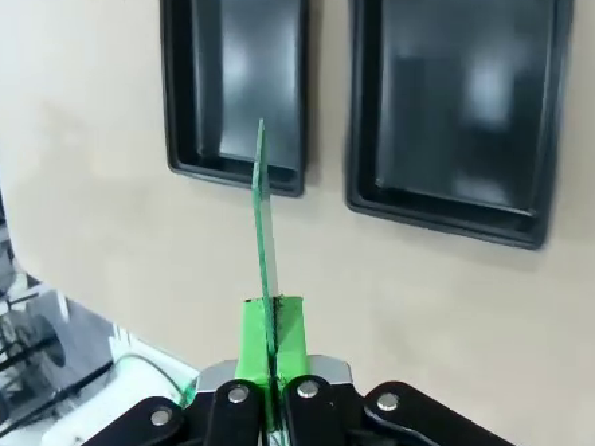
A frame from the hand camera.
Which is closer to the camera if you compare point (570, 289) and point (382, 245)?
Point (570, 289)
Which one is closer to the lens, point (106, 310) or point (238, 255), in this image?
Point (238, 255)
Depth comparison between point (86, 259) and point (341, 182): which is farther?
Point (86, 259)
